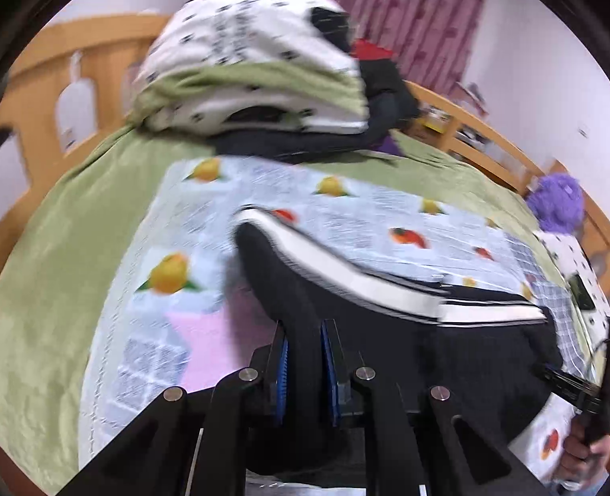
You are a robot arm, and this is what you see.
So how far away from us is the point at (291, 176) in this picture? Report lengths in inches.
19 inches.
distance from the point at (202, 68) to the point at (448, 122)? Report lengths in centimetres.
100 centimetres.
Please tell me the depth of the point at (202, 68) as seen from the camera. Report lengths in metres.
0.39 metres.
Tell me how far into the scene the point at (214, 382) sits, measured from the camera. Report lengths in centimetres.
20 centimetres.
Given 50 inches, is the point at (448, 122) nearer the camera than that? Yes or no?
Yes.
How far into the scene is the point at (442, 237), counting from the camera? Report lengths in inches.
18 inches.
